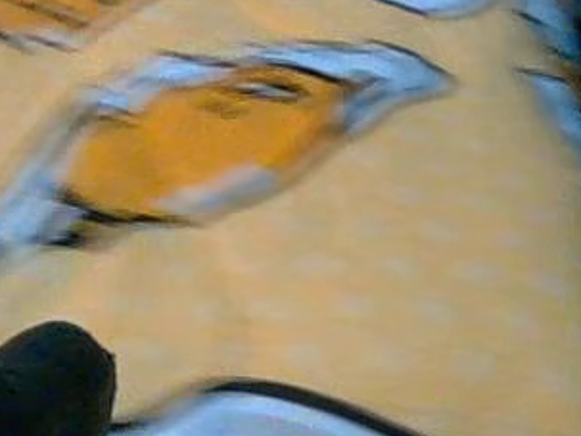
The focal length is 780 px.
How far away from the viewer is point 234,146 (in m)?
0.382

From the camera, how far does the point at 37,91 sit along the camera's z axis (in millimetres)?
455

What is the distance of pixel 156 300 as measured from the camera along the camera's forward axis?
0.313 metres

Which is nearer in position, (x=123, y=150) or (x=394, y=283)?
(x=394, y=283)

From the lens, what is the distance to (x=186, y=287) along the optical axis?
0.317 metres

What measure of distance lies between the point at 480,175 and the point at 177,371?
0.165 m

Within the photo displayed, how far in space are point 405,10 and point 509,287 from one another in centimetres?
23.3

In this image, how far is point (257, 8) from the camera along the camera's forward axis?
1.648 feet

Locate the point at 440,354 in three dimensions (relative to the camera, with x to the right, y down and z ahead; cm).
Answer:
(5.5, 5.0, 28.5)

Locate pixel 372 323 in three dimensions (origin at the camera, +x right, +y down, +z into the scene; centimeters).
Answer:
(3.1, 4.0, 29.4)

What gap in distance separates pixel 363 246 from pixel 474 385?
7.6 cm

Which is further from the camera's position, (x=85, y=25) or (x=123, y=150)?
(x=85, y=25)

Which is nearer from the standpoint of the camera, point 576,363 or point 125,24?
point 576,363

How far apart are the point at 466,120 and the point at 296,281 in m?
0.138

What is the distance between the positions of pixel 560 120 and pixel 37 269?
27.9 centimetres

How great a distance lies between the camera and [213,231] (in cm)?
33.9

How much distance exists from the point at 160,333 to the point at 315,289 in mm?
62

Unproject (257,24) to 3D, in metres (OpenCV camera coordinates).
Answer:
(-0.019, -0.114, 0.486)

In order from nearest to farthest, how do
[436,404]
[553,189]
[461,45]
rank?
[436,404]
[553,189]
[461,45]

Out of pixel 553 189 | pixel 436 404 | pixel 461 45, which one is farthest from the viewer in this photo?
pixel 461 45

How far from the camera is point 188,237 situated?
0.338 m

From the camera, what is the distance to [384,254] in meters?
0.320

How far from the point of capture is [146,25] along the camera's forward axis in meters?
0.506
